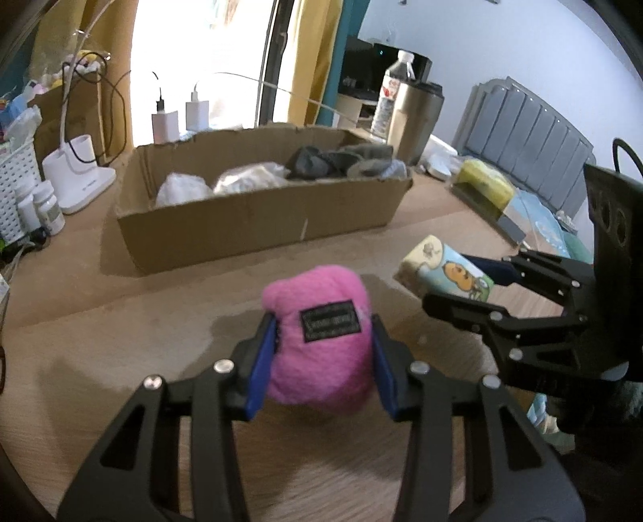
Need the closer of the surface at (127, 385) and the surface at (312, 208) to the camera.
surface at (127, 385)
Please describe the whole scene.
A wooden table holds a fuzzy pink object, an open cardboard box with plastic bags and grey fabric in it, and various items such as white bottles and a clear plastic bottle. Black gripper jaws reach in from the bottom of the view, and another black gripper at the right is near a small patterned packet. A bright window and yellow curtains are in the background.
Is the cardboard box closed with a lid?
No, the cardboard box is open at the top.
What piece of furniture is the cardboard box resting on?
On a wooden table.
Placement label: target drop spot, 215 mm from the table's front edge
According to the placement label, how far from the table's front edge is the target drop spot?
The label says the target drop spot is 215 mm from the table's front edge.
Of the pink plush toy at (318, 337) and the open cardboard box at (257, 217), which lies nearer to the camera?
pink plush toy
